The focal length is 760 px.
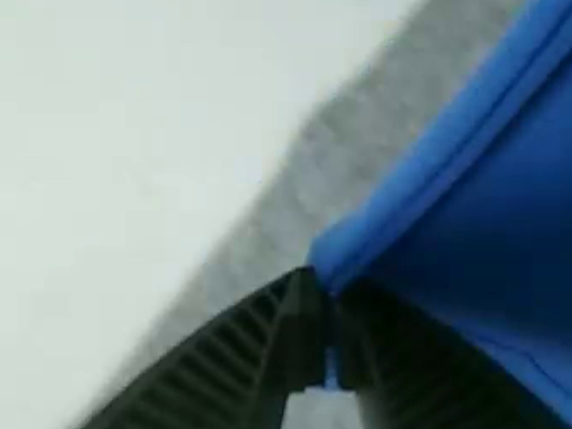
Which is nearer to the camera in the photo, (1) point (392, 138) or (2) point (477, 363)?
(2) point (477, 363)

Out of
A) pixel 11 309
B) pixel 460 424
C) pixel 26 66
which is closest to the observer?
pixel 460 424

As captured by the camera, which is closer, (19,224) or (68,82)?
(68,82)

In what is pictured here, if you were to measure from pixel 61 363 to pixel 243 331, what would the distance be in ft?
1.224

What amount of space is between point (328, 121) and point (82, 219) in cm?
13.0

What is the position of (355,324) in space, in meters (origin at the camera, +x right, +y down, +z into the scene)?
(0.011, 0.017, 0.121)

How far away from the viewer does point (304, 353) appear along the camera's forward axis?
4.83 inches

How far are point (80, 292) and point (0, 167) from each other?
0.318 ft

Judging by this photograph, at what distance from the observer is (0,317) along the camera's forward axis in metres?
0.420

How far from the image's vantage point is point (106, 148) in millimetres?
362

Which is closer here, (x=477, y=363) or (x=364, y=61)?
(x=477, y=363)

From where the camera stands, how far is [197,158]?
381 mm

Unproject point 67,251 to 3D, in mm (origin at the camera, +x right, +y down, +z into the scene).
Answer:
(-109, 18, 400)

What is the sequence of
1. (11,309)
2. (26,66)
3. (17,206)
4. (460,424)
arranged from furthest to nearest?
(11,309)
(17,206)
(26,66)
(460,424)

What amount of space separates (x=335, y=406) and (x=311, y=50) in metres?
0.158

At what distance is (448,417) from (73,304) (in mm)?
359

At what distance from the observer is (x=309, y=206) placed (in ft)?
1.181

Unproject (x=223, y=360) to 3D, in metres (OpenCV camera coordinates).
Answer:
(-0.008, 0.020, 0.109)

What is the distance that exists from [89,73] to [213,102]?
0.057m

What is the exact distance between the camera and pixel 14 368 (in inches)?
17.84

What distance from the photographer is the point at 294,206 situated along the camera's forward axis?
369 mm

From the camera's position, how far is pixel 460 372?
0.342ft

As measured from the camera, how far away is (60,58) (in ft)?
1.056
